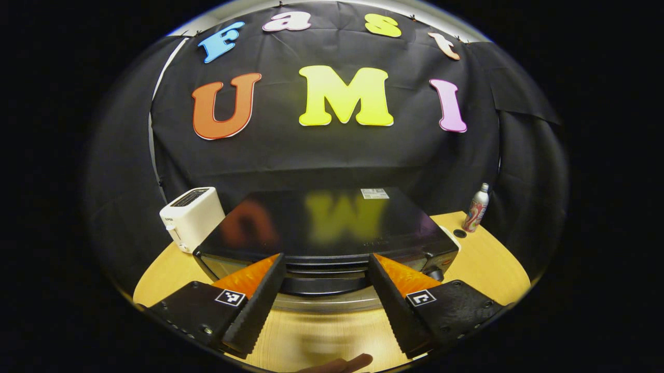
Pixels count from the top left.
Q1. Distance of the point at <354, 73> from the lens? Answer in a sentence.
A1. The camera is separated from the point at <354, 73> by 46.7 cm.

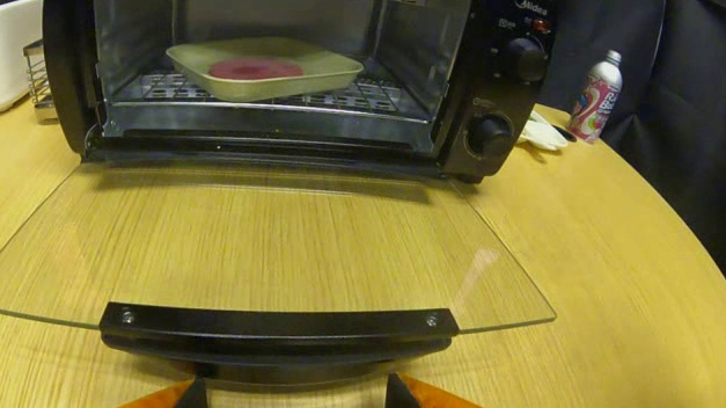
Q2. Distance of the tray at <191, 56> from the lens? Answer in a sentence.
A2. The camera is separated from the tray at <191, 56> by 28.8 cm.

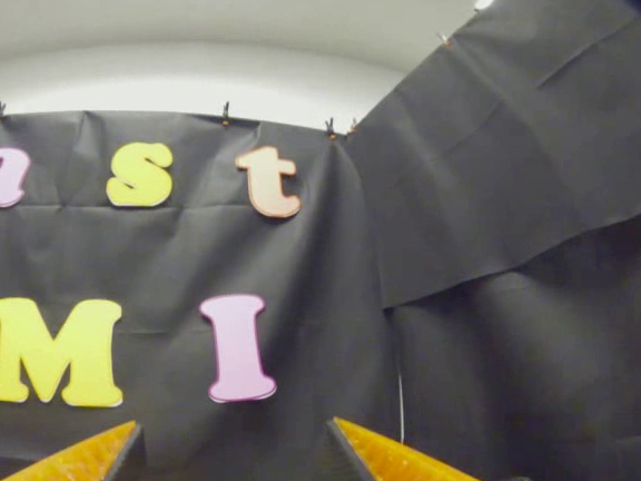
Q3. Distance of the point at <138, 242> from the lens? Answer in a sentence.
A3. The camera is separated from the point at <138, 242> by 87.8 cm.

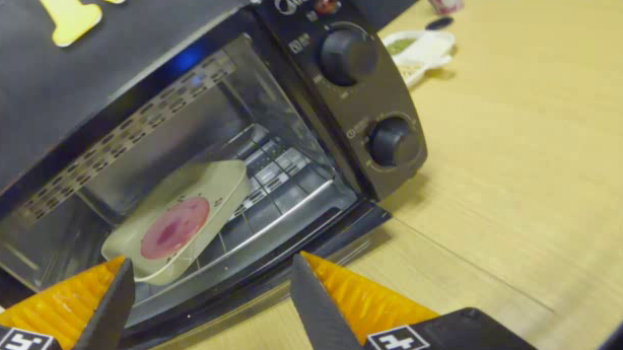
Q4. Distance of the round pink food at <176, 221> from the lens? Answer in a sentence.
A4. The camera is separated from the round pink food at <176, 221> by 29.2 cm.

